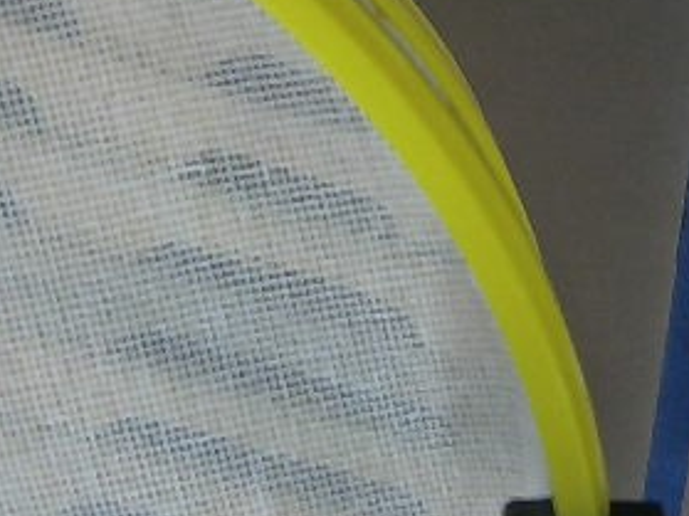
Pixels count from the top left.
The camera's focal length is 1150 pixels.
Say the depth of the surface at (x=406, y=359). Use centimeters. About 17.7 cm.
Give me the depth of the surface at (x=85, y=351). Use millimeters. The surface at (x=85, y=351) sits about 190 mm away.
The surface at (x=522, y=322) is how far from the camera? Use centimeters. 13.8 cm.
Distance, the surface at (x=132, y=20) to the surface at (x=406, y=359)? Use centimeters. Somewhere around 6.4 cm.
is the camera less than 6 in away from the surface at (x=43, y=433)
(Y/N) N
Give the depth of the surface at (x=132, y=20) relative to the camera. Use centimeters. Approximately 16.9 cm.
